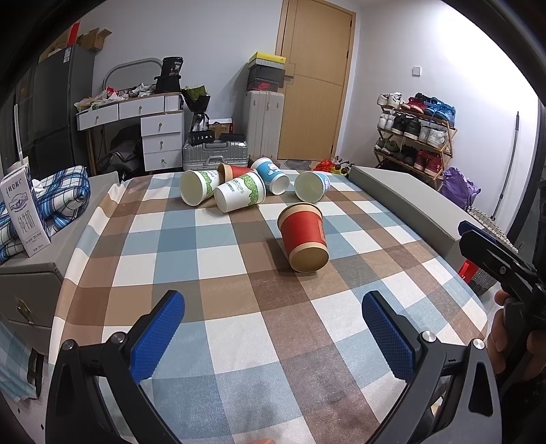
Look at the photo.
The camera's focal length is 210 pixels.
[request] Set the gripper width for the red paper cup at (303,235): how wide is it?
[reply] ~5.6 cm
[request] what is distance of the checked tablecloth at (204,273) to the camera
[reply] ~26.5 cm
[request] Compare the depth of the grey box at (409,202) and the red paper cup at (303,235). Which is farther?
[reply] the grey box
